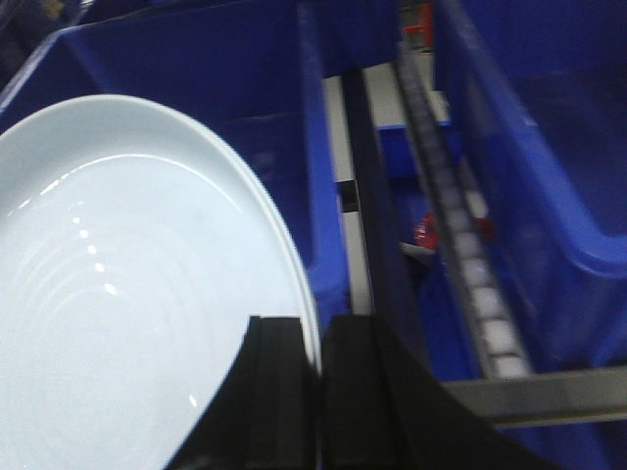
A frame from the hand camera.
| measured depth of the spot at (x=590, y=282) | 307 millimetres |
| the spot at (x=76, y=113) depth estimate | 167 millimetres |
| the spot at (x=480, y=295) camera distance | 469 millimetres |
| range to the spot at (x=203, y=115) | 739 millimetres |
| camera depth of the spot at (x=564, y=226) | 299 millimetres |
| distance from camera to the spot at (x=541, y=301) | 386 millimetres |
